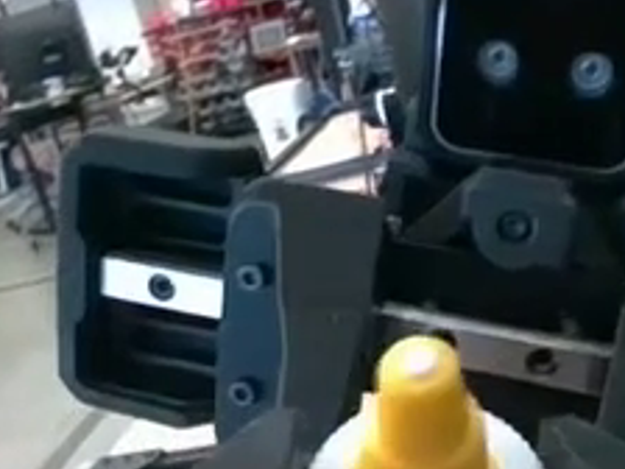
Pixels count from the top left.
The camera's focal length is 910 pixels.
Give me the depth of pixel (107, 258). (Unit: metres) -> 0.195m
Hey, which is nearer the camera, pixel (344, 283) or pixel (65, 431)? -> pixel (344, 283)
What's the z-distance of pixel (29, 269) from the camera? (Unit: metres) -> 5.469m
